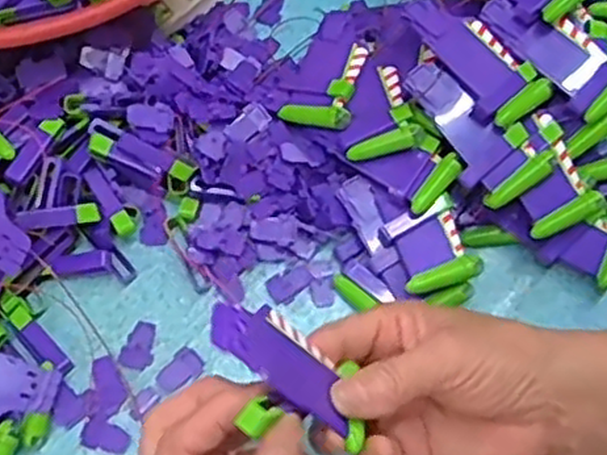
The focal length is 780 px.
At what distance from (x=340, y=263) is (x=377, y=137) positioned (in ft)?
0.252

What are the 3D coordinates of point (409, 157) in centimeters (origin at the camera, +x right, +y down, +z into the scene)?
(6.1, -4.0, 44.9)

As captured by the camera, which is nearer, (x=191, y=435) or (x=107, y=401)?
(x=191, y=435)

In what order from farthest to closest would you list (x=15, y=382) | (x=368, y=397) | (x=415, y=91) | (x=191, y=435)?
(x=415, y=91) > (x=15, y=382) > (x=368, y=397) > (x=191, y=435)

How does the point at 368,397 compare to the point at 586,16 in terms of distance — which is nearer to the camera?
the point at 368,397

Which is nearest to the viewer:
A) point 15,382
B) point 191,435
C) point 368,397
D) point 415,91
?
point 191,435

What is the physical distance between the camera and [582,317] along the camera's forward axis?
0.458m

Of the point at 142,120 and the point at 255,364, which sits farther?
the point at 142,120

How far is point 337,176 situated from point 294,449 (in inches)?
7.79

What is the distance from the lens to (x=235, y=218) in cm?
45.9

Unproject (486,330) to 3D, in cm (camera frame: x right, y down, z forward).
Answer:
(8.0, 4.5, 34.5)

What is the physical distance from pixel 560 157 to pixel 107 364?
0.906 feet

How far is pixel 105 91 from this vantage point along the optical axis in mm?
457

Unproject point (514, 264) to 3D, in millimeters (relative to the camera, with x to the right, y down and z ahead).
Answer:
(125, 22, 467)

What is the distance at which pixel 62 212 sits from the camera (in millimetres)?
432

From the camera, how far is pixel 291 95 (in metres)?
0.469

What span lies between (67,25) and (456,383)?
27.4 cm

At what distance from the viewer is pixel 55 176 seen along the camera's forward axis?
1.446ft

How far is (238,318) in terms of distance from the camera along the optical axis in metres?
0.303

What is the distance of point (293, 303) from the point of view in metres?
0.455

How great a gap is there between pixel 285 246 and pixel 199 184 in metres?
0.062

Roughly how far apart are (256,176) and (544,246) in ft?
0.566

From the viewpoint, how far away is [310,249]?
45.9cm
